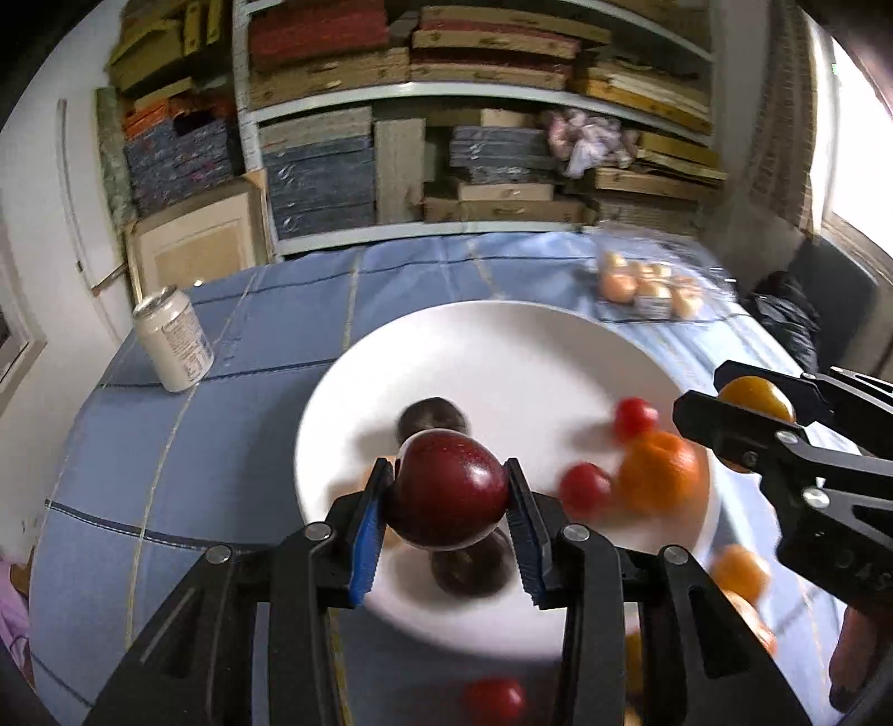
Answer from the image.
Operator: Give your best guess for how wide the dark fruit at (447, 497) is. (Unit: cm)
Robot: Around 3.4 centimeters, I'd say.
Operator: Say how far the white can at (172, 336) is from the white plate at (537, 376). (Unit: cm)
Robot: ~31.3 centimeters
